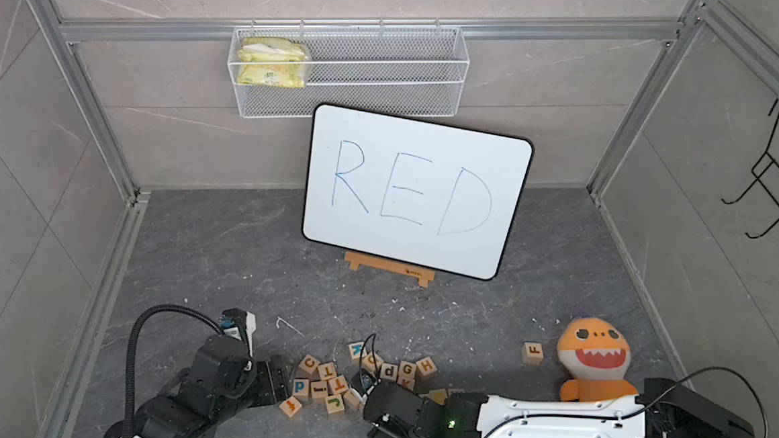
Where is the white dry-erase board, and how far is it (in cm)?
(383, 185), 98.1 cm
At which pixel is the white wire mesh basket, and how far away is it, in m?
(283, 70), 0.888 m
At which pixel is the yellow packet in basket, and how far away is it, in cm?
(272, 63), 88.8 cm
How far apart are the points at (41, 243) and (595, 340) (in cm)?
103.2
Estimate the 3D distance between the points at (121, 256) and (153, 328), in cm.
22.9
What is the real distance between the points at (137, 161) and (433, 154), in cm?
73.0
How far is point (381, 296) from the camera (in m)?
1.038
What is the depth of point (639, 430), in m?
0.453
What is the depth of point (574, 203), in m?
1.219
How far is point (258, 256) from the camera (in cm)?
110.5
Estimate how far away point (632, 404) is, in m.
0.475
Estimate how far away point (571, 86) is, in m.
1.051
